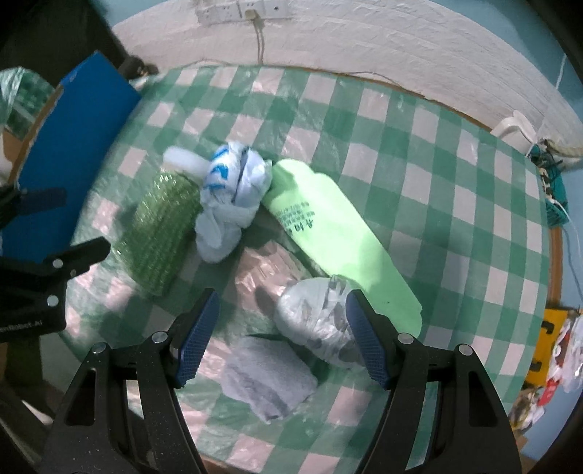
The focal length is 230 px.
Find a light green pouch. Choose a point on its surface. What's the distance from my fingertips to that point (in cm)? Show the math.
Where the fingertips would meet: pixel (283, 298), depth ≈ 12.9 cm
Light green pouch: pixel (335, 233), depth ≈ 17.8 cm
Ahead = object depth - fingertip depth = 17.8 - 12.9 = 4.9 cm
Right of the fingertips ≈ 4.2 cm
Down from the fingertips ≈ -3.9 cm
Distance = sqrt(ahead^2 + right^2 + down^2) = sqrt(4.9^2 + 4.2^2 + (-3.9)^2) = 7.5 cm
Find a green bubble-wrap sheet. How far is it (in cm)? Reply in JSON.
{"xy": [160, 237], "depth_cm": 18.1}
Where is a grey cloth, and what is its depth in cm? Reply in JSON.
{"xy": [269, 382], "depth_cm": 12.5}
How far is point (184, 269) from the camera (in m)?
0.188
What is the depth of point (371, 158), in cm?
19.2
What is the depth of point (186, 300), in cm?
18.1
